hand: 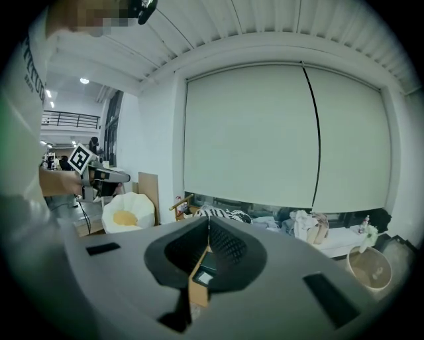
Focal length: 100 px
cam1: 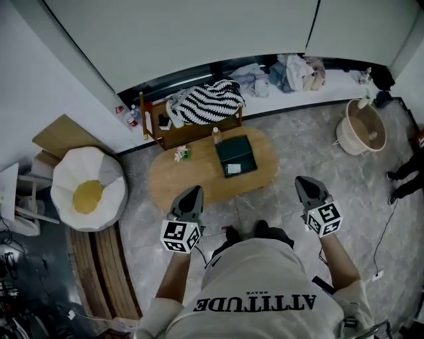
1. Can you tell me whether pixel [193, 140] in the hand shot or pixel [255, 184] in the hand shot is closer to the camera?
pixel [255, 184] in the hand shot
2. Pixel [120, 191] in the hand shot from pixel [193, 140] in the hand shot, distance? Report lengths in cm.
around 185.0 cm
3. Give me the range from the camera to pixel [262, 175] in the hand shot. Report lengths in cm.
around 104.0 cm
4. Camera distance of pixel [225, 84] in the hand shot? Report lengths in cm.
around 112.0 cm
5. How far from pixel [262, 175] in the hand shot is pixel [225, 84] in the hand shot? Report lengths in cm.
around 126.5 cm
